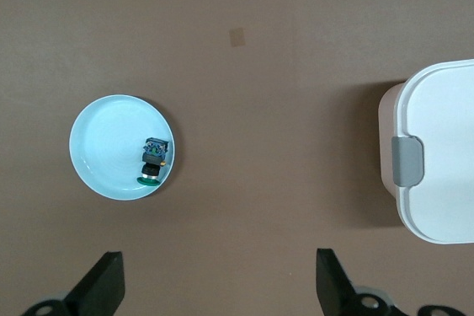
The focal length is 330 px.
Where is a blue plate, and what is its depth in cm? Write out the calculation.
Position in the image: (111, 129)
Opposite edges: (69, 147), (174, 147)
Size in pixels = 174 - 69 = 105 px
Real size ≈ 18.6 cm
Depth = focal length * real size / size in pixels = 330 * 18.6 / 105 = 58.5 cm
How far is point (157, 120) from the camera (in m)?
0.565
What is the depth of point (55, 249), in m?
0.606
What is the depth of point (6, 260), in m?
0.613
